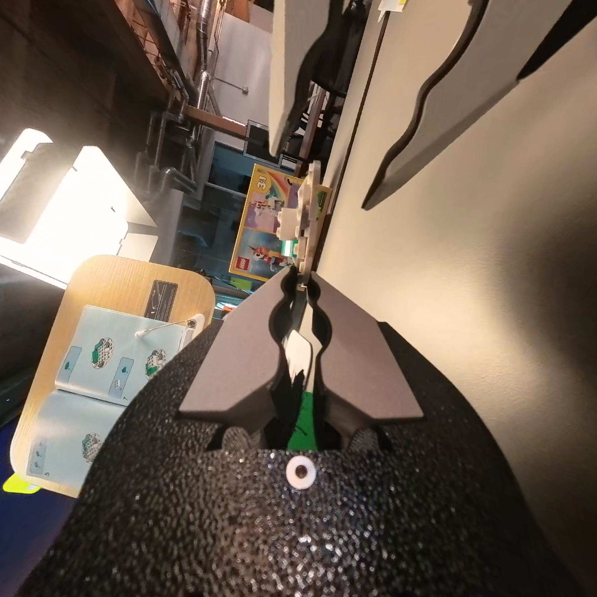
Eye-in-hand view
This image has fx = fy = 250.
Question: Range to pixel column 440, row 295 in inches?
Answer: I'd say 5.5 in.

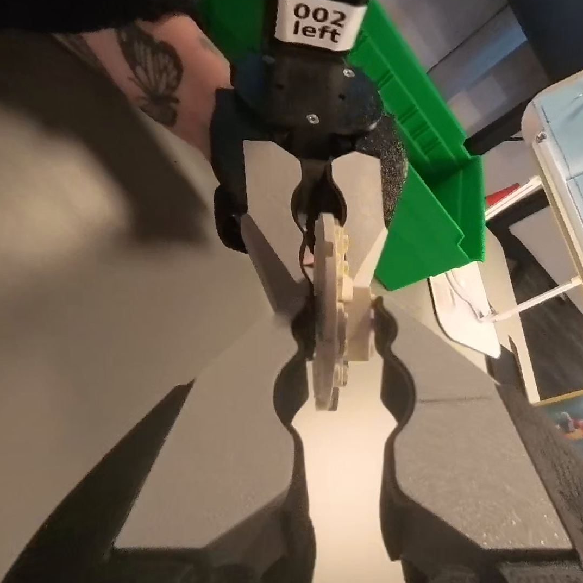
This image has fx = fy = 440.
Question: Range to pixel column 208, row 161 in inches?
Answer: I'd say 13.8 in.

